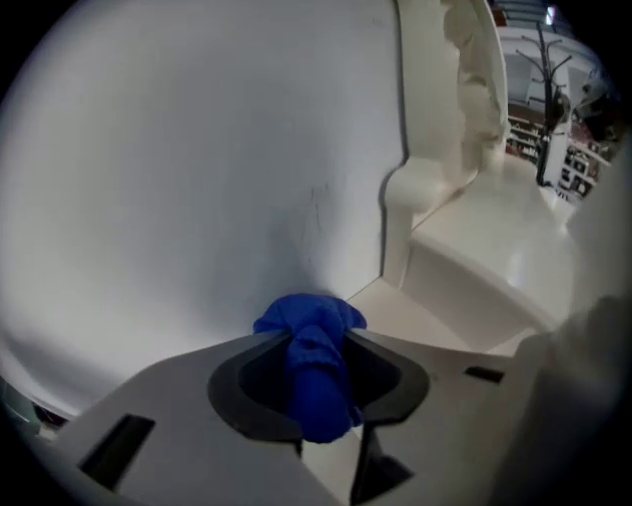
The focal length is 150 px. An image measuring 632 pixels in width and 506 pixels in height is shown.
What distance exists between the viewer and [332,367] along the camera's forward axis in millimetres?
69

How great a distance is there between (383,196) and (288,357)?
0.139 metres

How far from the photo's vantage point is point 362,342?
0.238 ft

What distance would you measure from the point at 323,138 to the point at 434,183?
82 mm

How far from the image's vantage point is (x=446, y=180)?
8.6 centimetres

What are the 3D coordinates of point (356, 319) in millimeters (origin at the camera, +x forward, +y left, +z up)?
(101, -29, -48)

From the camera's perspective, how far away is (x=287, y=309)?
9.9 cm

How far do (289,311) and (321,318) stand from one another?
22 millimetres

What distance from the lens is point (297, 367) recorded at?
0.223ft

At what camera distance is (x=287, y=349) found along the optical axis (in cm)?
7.8

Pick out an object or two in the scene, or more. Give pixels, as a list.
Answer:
- wall (196, 177)

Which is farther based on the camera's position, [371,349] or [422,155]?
[422,155]

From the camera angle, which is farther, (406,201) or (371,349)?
(406,201)

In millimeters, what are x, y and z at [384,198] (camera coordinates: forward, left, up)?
(120, -58, 47)

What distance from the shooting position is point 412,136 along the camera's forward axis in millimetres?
96

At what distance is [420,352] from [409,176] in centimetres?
11.7

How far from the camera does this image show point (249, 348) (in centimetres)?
6.4
